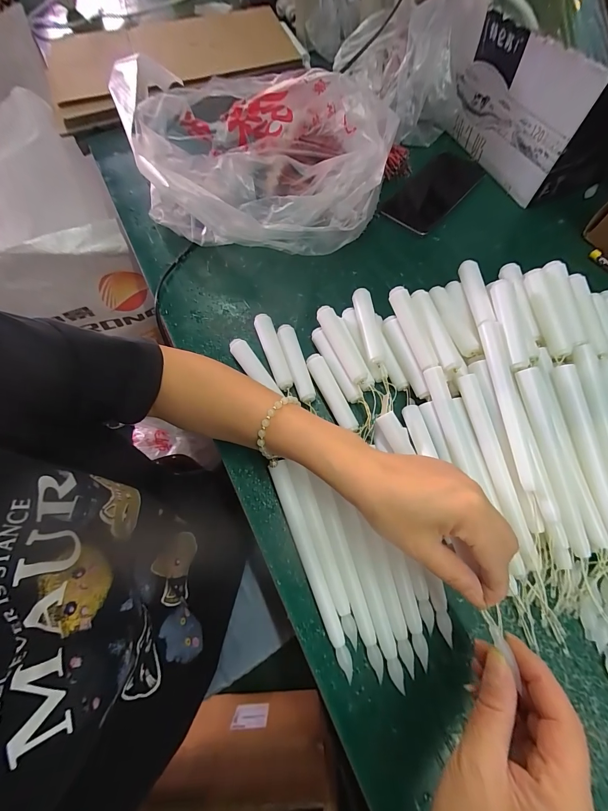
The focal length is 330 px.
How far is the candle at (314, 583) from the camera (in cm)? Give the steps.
Edge pixels: (276, 465), (351, 680)
Physical span ≈ 19.2 cm
Apparent span = √((351 − 276)² + (680 − 465)²) = 228 px
Depth = focal length × physical span / apparent span = 330 × 19.2 / 228 = 27.8 cm
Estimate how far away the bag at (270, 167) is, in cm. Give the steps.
Edge pixels: (111, 95), (397, 119)
Physical span ≈ 36.2 cm
Apparent span = √((397 − 111)² + (119 − 95)²) = 287 px
Depth = focal length × physical span / apparent span = 330 × 36.2 / 287 = 41.6 cm
